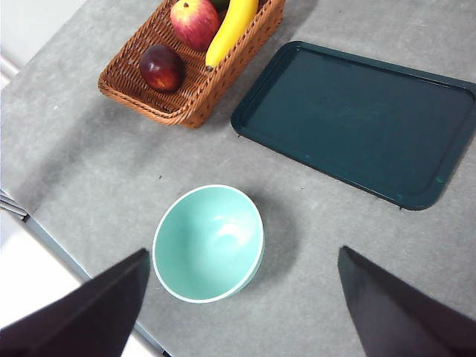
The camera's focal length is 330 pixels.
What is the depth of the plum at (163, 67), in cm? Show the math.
Real span ≈ 6.2 cm
Edge pixels: (147, 84), (177, 54)
Span in the image = √((177 − 147)² + (84 − 54)²) = 42 px
Distance = focal length × real span / span in the image = 330 × 6.2 / 42 = 48.7 cm
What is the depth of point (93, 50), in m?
0.651
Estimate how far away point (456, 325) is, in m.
0.072
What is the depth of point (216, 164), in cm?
44.0
